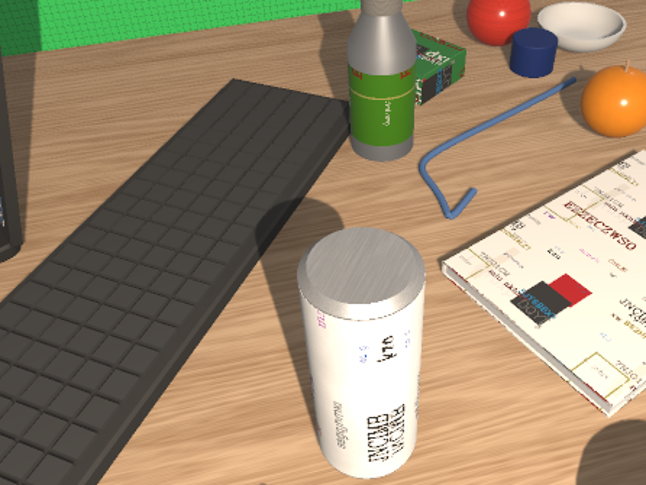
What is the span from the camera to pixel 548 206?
48.2 centimetres

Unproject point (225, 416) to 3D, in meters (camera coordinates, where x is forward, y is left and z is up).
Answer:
(0.387, 0.055, -0.098)

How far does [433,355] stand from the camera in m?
0.407

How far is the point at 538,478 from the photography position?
34.5 cm

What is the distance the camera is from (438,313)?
0.431 metres

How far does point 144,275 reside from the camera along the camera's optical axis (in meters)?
0.450

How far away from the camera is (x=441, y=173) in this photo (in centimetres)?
53.7

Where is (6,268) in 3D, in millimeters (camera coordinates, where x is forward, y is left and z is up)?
(488, 217, -18)

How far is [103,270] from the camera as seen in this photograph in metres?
0.456

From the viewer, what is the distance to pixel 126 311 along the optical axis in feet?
1.416

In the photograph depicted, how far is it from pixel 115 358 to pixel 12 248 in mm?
145

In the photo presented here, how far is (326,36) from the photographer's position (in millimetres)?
715

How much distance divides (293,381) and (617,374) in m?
0.185

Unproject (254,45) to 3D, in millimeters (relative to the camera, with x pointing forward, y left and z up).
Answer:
(709, 69, 201)
